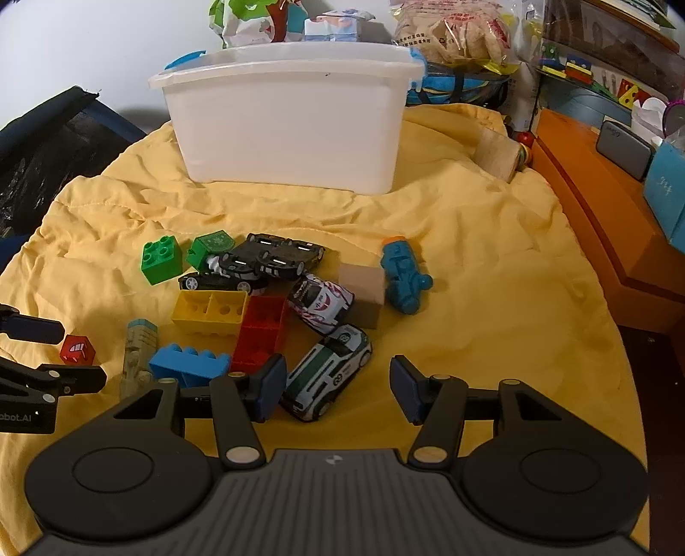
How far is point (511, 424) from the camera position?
0.06 m

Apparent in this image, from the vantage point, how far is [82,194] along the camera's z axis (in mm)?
286

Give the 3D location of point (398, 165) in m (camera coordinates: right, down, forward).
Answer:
(0.071, -0.147, 0.360)

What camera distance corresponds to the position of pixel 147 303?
220 millimetres

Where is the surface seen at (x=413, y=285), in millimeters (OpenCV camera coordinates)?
(50, -1, 212)

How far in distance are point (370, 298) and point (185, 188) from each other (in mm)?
247

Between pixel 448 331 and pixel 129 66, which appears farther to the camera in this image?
pixel 129 66

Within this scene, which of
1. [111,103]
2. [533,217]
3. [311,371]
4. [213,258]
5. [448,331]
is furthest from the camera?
[111,103]

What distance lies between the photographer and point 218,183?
33.5 cm

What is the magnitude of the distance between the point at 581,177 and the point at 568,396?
0.25 m

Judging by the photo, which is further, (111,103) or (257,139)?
(111,103)

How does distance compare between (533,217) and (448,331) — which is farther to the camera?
(533,217)

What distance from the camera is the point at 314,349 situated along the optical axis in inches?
6.77

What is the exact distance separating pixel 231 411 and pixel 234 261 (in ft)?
0.52

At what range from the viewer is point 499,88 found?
436 millimetres

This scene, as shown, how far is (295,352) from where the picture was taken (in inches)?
7.66

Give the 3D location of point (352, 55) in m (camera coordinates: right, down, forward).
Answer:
(0.017, -0.301, 0.334)

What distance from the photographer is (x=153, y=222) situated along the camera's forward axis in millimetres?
272

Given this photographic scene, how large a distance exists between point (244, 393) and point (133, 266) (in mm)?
230

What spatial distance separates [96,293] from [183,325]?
11.4 cm

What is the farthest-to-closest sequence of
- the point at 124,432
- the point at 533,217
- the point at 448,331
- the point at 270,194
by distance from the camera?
the point at 270,194 → the point at 533,217 → the point at 448,331 → the point at 124,432

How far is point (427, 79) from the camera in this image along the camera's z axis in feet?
1.44

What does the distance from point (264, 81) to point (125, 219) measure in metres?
0.20
